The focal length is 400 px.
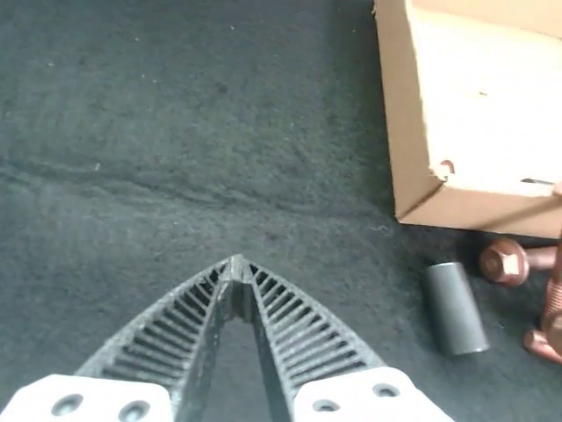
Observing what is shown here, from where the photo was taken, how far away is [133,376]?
0.269ft

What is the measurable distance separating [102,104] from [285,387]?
23.6cm

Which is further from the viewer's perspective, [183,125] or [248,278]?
[183,125]

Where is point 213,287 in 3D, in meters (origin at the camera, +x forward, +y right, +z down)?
(0.115, -0.020, 0.023)

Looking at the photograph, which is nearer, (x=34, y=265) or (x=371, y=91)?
(x=34, y=265)

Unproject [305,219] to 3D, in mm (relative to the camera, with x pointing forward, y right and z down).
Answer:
(241, 14, 6)

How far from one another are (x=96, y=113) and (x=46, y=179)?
0.052m

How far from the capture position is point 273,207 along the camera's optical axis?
0.241 meters

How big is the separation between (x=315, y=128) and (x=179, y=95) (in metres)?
0.095

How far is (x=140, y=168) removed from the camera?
0.240 metres

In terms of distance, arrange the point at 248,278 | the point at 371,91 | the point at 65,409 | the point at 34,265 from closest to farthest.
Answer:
the point at 65,409, the point at 248,278, the point at 34,265, the point at 371,91

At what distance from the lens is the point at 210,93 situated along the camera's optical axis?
275mm

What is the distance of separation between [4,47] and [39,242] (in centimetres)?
14.9

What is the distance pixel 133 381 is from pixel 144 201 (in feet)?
0.542

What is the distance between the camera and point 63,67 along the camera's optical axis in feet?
0.871

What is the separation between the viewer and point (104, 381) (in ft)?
0.243

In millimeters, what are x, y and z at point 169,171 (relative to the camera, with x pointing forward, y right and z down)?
(242, -69, -23)

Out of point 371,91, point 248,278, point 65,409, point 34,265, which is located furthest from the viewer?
point 371,91

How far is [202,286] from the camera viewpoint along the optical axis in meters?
0.114

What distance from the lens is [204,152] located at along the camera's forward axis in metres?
0.252

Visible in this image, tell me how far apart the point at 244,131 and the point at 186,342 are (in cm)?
19.1

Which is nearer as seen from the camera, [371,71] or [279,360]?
[279,360]

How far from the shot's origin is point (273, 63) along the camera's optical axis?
30.0 cm
